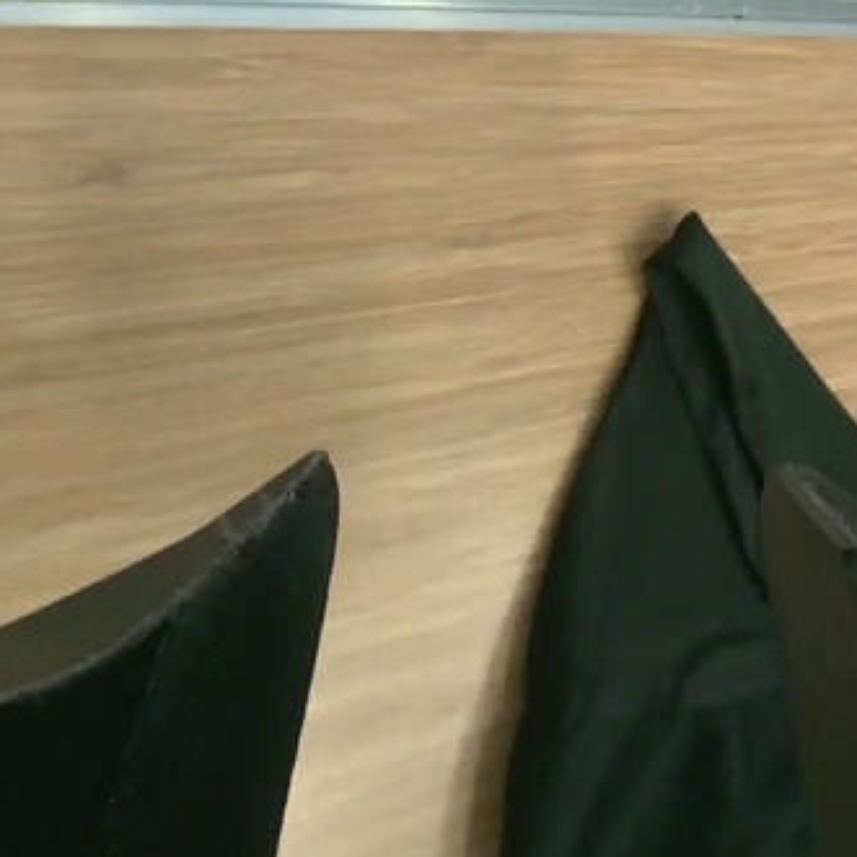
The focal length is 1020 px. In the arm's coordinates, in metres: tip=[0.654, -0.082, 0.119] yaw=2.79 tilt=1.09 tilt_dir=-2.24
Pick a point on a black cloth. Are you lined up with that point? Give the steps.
Black cloth: pixel (656, 814)
Spot straight below the gripper: (334, 476)
Error right in the picture: about 0.092 m
Error up in the picture: about -0.090 m
Picture right, in the arm's axes = (cos(yaw), sin(yaw)) = (cos(2.79), sin(2.79)) = (-0.939, 0.344)
Picture up, in the arm's axes = (-sin(yaw), cos(yaw)) = (-0.344, -0.939)
Move = error right * picture right + error up * picture up = 0.092 * (-0.939, 0.344) + (-0.090) * (-0.344, -0.939) = (-0.055, 0.116) m
Target = tip + move = (0.654, -0.082) + (-0.055, 0.116) = (0.599, 0.034) m
Distance to move = sqrt((-0.055)^2 + 0.116^2) = 0.128 m
Lined up (within 0.02 m)? 0.128 >= 0.02, so no
